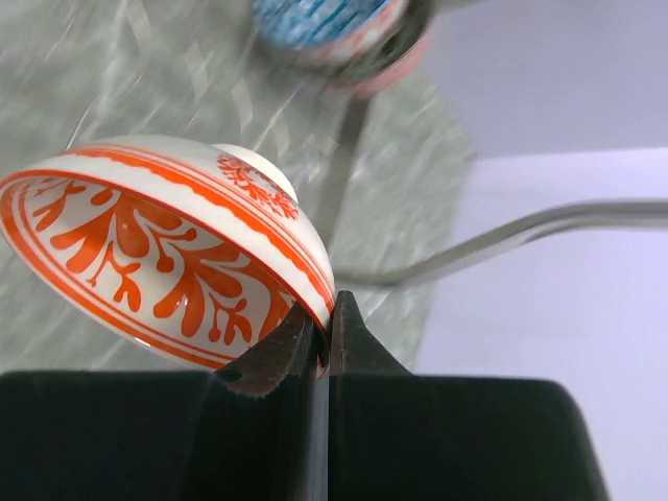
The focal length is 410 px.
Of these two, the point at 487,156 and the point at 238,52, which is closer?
the point at 238,52

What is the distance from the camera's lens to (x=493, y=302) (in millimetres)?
612

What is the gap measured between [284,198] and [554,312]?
542mm

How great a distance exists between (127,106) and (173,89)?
3.8cm

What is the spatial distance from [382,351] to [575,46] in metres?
0.518

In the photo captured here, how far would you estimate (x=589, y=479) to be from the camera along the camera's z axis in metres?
0.028

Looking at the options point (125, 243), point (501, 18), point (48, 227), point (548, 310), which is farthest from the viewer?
point (548, 310)

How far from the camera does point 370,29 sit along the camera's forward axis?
0.269 metres

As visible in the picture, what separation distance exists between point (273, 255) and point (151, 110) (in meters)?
0.238

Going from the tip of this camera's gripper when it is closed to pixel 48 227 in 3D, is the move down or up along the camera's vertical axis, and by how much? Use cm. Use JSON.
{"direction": "up", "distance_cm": 2.6}

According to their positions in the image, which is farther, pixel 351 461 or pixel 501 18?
pixel 501 18

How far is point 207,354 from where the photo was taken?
0.550 ft

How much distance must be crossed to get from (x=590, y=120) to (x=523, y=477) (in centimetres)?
65.1

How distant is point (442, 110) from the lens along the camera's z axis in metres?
0.612

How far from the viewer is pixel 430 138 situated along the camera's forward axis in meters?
0.595

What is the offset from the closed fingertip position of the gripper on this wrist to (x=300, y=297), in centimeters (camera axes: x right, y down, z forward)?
(-0.6, -0.5, -4.0)

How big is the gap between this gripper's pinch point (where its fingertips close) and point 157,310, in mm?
75

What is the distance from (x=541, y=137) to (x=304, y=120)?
407 mm

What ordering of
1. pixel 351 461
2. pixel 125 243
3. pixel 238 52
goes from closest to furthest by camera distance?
pixel 351 461 → pixel 125 243 → pixel 238 52

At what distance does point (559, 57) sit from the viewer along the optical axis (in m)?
0.483

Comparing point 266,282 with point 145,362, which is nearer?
point 266,282

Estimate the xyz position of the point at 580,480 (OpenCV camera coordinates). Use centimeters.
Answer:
(1.7, 1.6, 2.8)

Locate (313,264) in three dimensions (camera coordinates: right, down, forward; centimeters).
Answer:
(-0.8, 0.5, 12.0)

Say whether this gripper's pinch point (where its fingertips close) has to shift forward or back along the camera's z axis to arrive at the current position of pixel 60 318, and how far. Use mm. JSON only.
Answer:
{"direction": "forward", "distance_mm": 106}

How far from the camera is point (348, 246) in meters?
0.469

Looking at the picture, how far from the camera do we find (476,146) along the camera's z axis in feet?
2.275

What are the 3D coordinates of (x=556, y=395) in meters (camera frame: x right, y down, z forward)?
(0.017, 0.012, 0.032)
